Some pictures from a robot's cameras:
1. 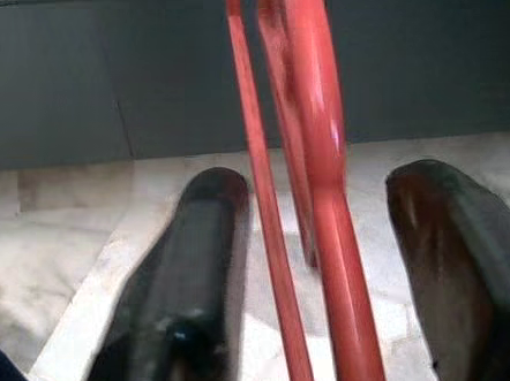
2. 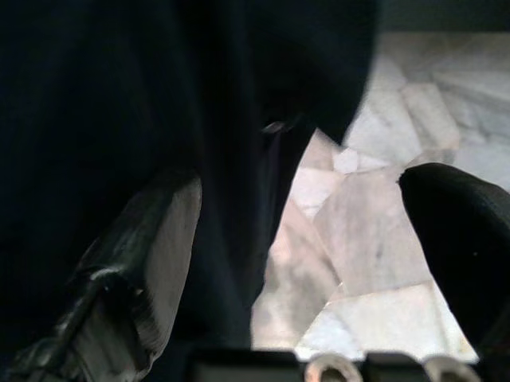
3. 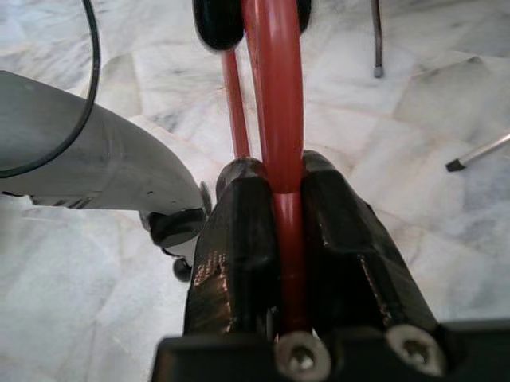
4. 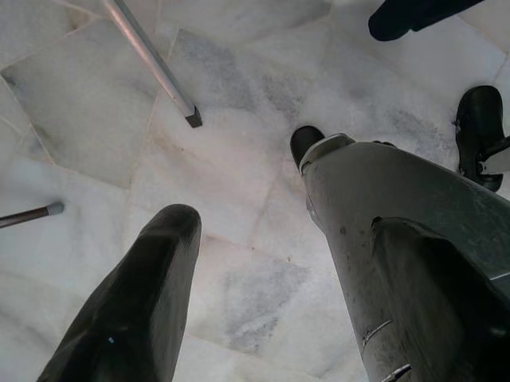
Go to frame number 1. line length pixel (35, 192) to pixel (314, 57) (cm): 134
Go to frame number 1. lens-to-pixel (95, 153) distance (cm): 90
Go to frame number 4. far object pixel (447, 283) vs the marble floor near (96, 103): marble floor near (96, 103)
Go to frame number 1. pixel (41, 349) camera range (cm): 90
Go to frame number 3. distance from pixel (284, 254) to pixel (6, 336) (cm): 106
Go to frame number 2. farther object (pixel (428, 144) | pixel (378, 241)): pixel (428, 144)
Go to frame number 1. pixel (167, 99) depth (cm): 84
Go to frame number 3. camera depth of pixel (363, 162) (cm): 86
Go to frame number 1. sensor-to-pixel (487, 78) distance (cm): 86
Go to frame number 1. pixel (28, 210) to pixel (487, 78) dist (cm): 111
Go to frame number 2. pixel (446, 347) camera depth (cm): 68
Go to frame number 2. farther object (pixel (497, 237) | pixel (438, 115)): pixel (438, 115)
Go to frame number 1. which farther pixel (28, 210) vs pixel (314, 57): pixel (28, 210)
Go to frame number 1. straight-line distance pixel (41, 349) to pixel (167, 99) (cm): 55
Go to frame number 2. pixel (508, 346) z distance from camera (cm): 6
